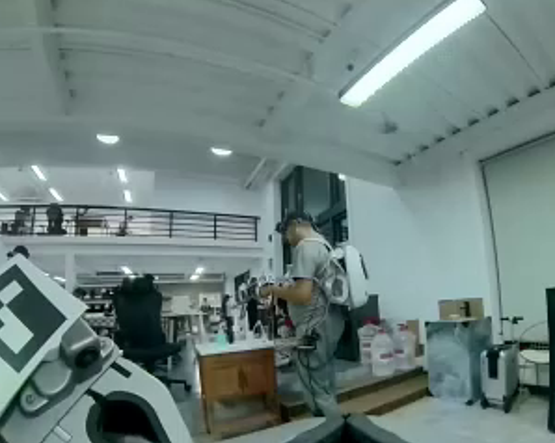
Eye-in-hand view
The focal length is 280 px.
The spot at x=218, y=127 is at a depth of 296 centimetres.
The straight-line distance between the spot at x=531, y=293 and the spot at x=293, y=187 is 593 centimetres.
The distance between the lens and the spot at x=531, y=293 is 208 centimetres.
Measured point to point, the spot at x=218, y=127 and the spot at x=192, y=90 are 48 centimetres apart.
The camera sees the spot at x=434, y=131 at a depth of 303 centimetres.
